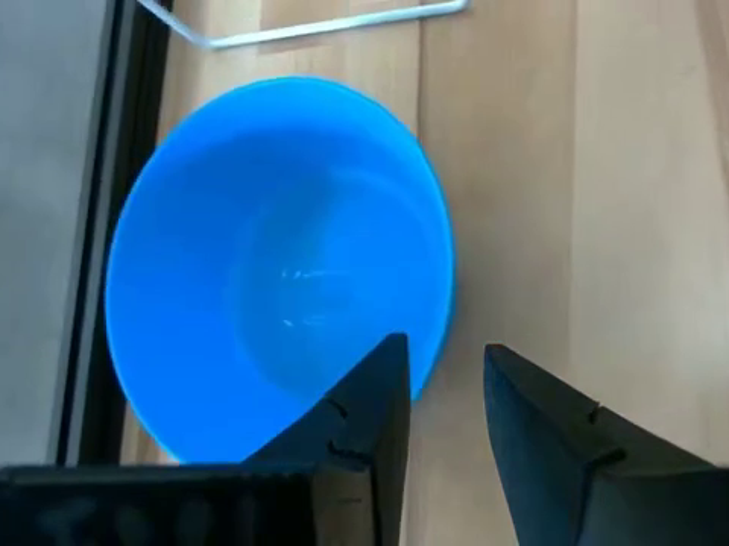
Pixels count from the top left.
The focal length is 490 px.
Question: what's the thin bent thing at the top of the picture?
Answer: a pale metal rod or wire

Question: Give the depth of pixel (227, 367) relative to the camera. Give it in centimetres.
Answer: Roughly 18.3 cm

Question: Can you tell how far the blue mini bowl located at (281, 266) is from the camera, in centimetres?
Answer: Roughly 19.5 cm

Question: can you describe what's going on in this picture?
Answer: a robot gripper with two dark fingers is hovering over a light wooden surface, with one finger overlapping the rim of an empty blue bowl. there's a bent, pale metal rod or wire at the top, and a grey panel with a black edge on the left.

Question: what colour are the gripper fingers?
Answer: black

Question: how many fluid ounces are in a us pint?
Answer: there are 16 us fluid ounces in a us pint.

